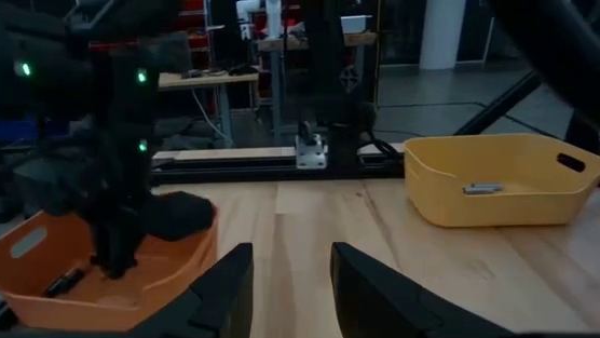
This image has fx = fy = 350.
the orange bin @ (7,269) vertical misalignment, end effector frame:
down by 0.118 meters
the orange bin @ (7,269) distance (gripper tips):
0.328 meters
